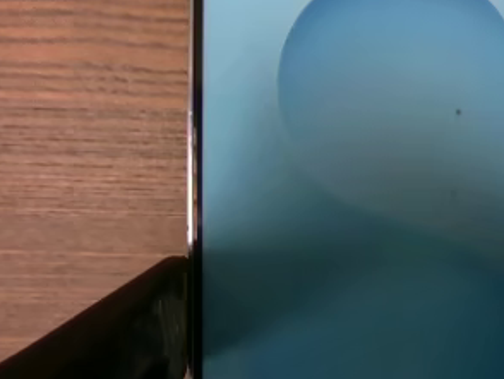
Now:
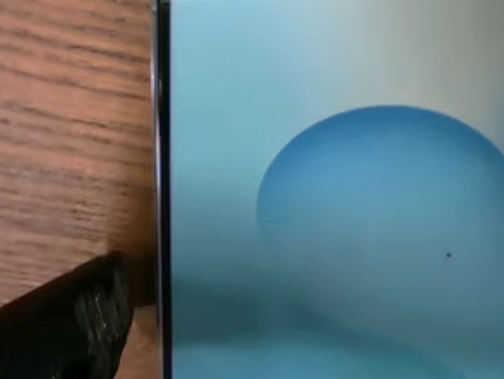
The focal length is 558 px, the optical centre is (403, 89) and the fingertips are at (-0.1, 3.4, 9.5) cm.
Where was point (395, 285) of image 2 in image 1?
[410, 158]
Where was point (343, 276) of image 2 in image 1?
[371, 156]
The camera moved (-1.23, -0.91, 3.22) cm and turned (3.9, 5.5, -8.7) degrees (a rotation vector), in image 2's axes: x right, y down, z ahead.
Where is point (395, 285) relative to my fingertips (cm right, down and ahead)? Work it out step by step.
In image 1: (410, 158)
Lens distortion: small
Without the rotation = (410, 158) rotated by (-3.9, -5.5, 8.7) degrees = (343, 193)
Shift in y = 193 - 285 = -92 px
Pixels from centre = 193 - 89 = 104 px
Depth = (focal length * move down - pixels from centre * move ahead) / shift = (558 * (-0.91) - 104 * 3.22) / (-92) = (-507.78 - 334.88) / (-92) = -842.66 / (-92) = 9.2 cm
Right of the camera = (x - centre x) * depth / focal length = (395 - 403) * 9.2 / 558 = -0.1 cm
Down from the camera = (y - centre y) * depth / focal length = (285 - 89) * 9.2 / 558 = 3.2 cm
From the fingertips = (right, down, depth) - fingertips = (-0.1, 3.2, 9.2) - (-0.1, 3.4, 9.5) = (0.0, -0.2, -0.3) cm
Between the fingers? yes
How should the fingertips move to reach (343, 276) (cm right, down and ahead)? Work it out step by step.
In image 1: (371, 156)
Lens distortion: small
Without the rotation = (371, 156) rotated by (-3.9, -5.5, 8.7) degrees = (303, 186)
Shift in y = 186 - 276 = -90 px
Pixels from centre = 186 - 89 = 97 px
Depth = (focal length * move down - pixels from centre * move ahead) / shift = (558 * (-0.91) - 97 * 3.22) / (-90) = (-507.78 - 312.34) / (-90) = -820.12 / (-90) = 9.1 cm
Right of the camera = (x - centre x) * depth / focal length = (343 - 403) * 9.1 / 558 = -1.0 cm
Down from the camera = (y - centre y) * depth / focal length = (276 - 89) * 9.1 / 558 = 3.0 cm
From the fingertips = (right, down, depth) - fingertips = (-1.0, 3.0, 9.1) - (-0.1, 3.4, 9.5) = (-0.9, -0.4, -0.4) cm
Between the fingers? yes
